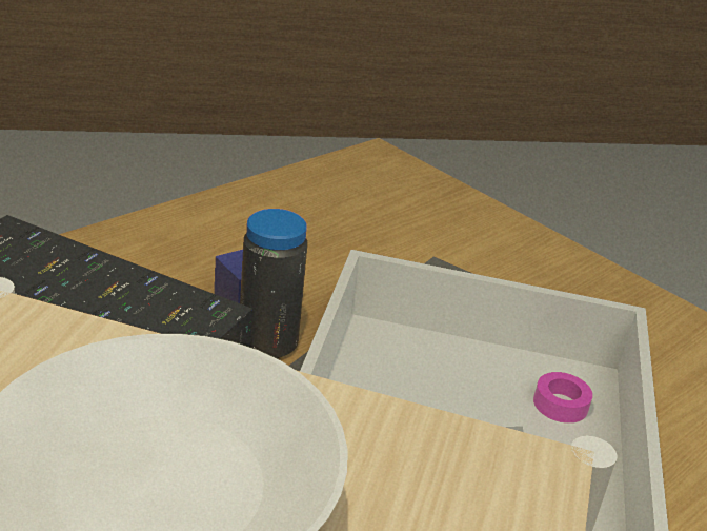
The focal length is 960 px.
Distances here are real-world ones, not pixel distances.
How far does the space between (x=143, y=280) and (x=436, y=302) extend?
294 millimetres

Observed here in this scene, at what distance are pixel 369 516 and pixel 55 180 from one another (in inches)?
101.86

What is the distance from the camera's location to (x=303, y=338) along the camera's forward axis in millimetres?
977

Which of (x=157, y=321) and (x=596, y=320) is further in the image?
(x=596, y=320)

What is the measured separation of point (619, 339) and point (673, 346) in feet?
0.361

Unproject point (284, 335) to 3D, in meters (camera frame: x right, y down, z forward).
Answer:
(-0.066, 0.067, 0.925)

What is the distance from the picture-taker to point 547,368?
96.9 cm

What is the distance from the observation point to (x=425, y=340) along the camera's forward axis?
0.987 metres

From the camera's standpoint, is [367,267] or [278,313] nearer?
[278,313]

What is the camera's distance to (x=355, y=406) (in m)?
0.437

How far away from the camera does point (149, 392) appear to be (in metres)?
0.416

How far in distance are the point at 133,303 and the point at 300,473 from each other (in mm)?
548

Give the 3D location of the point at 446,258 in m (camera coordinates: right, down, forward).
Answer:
(0.111, -0.008, 1.143)

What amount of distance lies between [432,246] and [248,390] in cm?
76.6

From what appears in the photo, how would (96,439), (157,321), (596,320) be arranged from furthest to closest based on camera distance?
(596,320)
(157,321)
(96,439)

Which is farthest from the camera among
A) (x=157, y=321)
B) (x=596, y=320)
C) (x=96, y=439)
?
(x=596, y=320)

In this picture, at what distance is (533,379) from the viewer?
95.1 cm

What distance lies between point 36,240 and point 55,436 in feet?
2.035

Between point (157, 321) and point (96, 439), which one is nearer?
point (96, 439)

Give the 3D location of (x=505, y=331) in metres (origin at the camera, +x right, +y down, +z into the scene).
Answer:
(0.156, 0.068, 0.985)

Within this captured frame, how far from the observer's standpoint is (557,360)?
0.982 m

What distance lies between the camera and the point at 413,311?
3.267 feet

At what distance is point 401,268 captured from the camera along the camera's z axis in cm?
97.3
